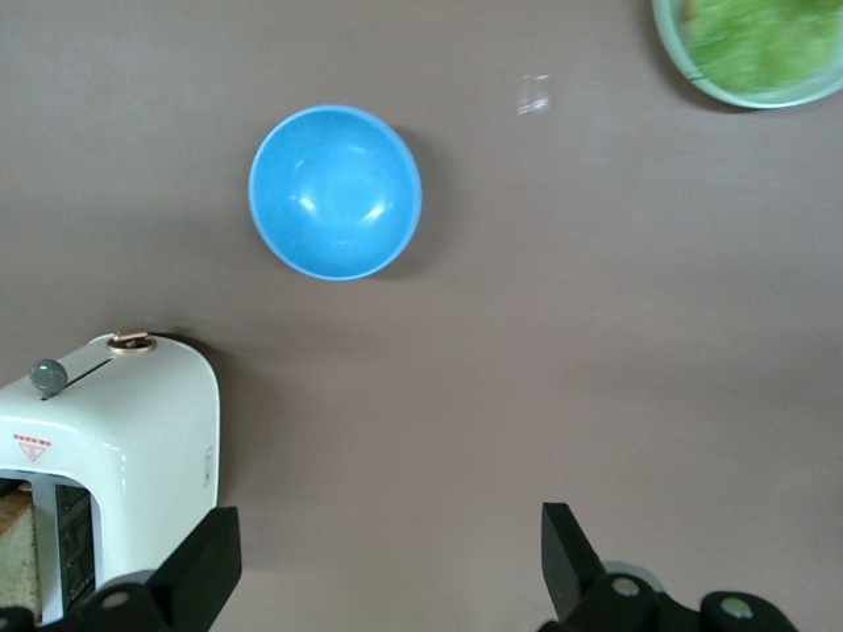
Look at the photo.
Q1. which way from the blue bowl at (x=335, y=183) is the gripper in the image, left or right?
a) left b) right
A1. b)

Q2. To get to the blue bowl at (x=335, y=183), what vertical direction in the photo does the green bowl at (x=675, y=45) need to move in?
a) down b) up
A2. a)

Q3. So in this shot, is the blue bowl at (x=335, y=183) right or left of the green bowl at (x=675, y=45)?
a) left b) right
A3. a)

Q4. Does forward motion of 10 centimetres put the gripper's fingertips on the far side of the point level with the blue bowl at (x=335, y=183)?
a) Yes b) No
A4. b)

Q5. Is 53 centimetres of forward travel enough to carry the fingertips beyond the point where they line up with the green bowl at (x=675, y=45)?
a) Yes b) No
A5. a)

